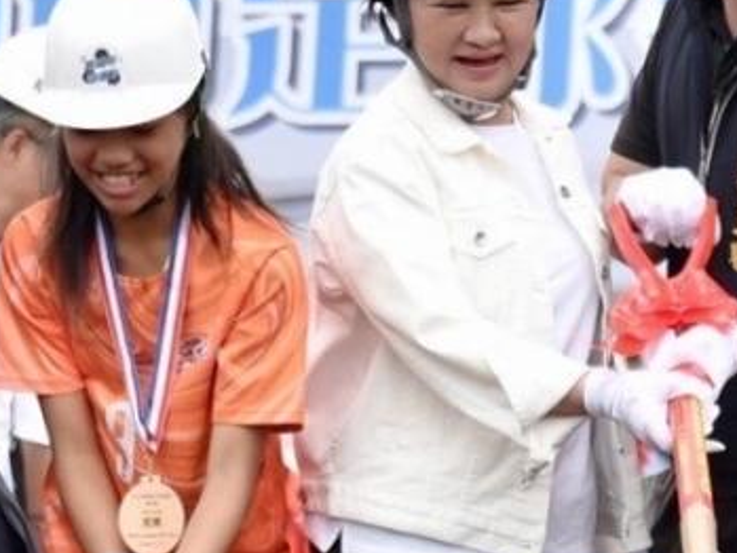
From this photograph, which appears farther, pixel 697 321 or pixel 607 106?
pixel 607 106

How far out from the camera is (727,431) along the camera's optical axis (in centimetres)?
928

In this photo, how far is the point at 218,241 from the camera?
9281mm

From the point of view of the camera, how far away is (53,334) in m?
9.30

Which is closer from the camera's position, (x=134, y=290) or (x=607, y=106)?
(x=134, y=290)

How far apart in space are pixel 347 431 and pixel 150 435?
0.26 metres

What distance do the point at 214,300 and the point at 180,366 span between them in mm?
98

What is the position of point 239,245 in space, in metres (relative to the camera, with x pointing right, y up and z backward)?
(-0.17, 0.04, -9.30)

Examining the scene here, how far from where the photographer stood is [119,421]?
30.4 feet

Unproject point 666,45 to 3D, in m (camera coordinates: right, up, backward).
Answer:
(0.42, 0.32, -9.70)

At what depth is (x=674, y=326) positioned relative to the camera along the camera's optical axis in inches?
340

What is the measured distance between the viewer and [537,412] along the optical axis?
28.9 ft

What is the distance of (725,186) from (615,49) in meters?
13.1

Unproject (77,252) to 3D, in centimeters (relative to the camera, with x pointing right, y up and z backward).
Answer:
(-39, 3, -927)

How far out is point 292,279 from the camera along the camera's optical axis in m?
9.30

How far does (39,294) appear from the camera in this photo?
30.7 ft

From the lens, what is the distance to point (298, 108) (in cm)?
2255

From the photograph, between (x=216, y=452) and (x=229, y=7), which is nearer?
(x=216, y=452)

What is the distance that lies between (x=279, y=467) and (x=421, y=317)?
2.34 ft

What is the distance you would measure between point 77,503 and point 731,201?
3.16 ft

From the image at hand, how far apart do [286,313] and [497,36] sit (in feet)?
1.52
